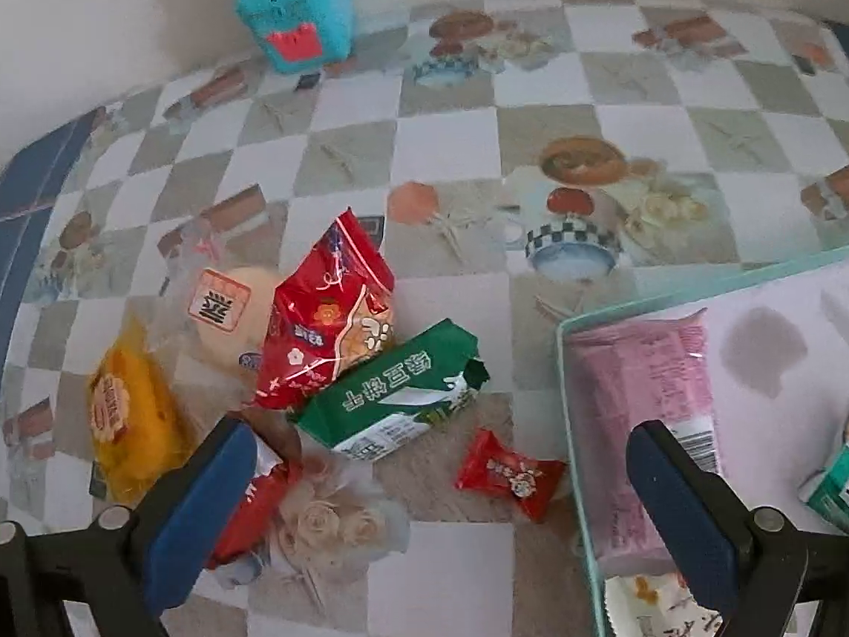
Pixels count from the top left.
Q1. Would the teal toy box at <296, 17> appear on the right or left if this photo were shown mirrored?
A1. right

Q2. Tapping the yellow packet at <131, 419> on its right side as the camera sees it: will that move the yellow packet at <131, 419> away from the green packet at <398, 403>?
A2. yes

